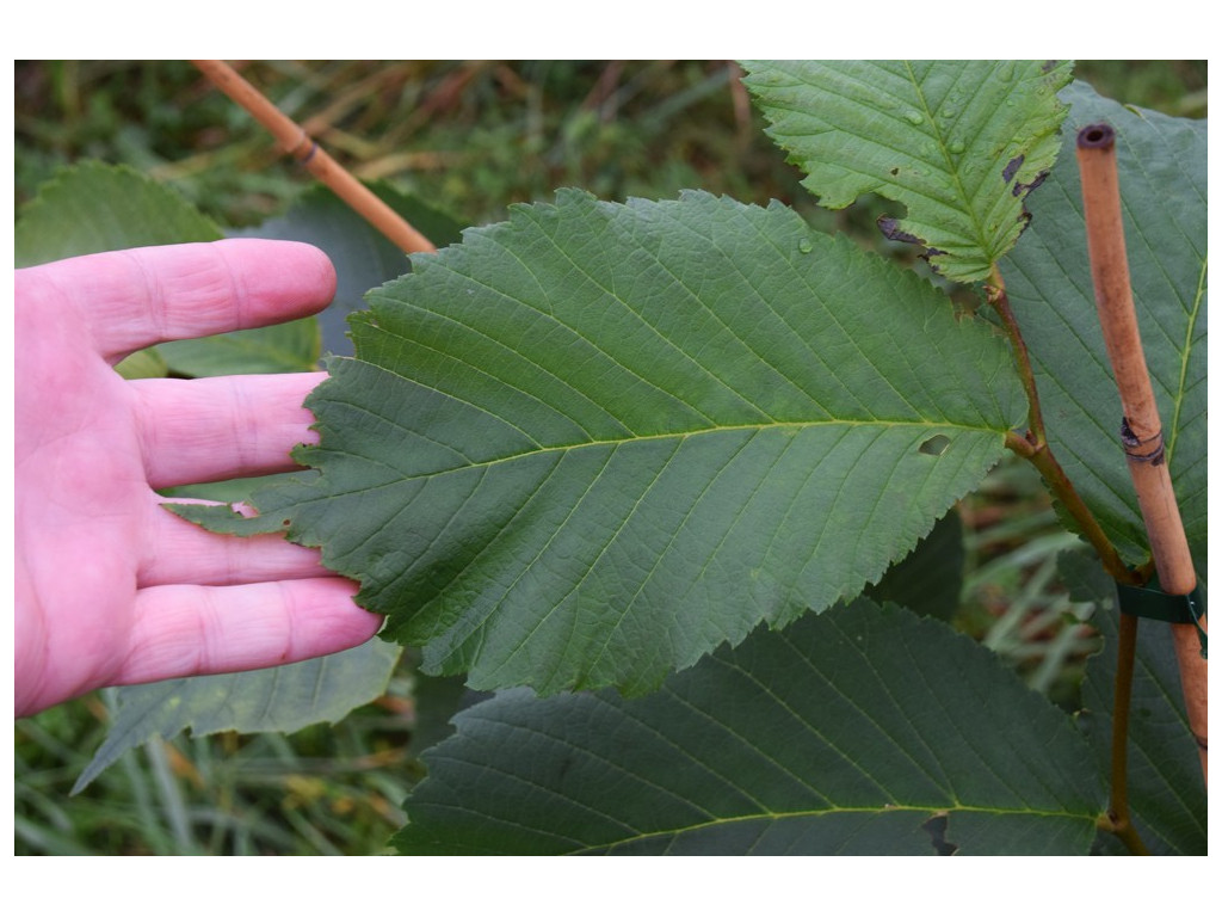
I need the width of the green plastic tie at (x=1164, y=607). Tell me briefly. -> Somewhere near 0.6 centimeters.
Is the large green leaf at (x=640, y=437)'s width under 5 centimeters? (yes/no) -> No
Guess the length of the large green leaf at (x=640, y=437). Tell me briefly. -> I'd put the large green leaf at (x=640, y=437) at 17.5 centimeters.
